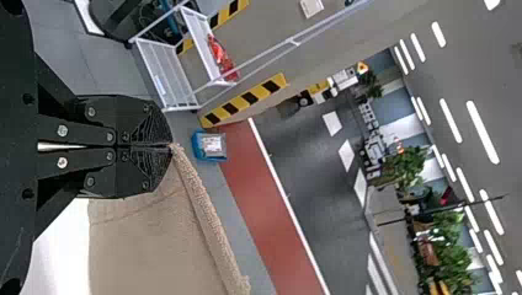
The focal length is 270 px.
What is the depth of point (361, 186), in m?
6.933
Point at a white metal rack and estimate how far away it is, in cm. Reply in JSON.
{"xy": [166, 74], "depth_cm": 197.5}
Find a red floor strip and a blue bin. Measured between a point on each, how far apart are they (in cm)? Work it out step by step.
Red floor strip: pixel (265, 208), depth ≈ 257.3 cm
Blue bin: pixel (197, 146), depth ≈ 198.6 cm
Difference in the image plane ≈ 78.5 cm
Depth difference = 257.3 − 198.6 = 58.7 cm
Distance = √(difference in the image plane² + depth difference²) = √(78.5² + 58.7²) = 98.0 cm
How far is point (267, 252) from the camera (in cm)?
233.3
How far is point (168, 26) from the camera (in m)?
2.204
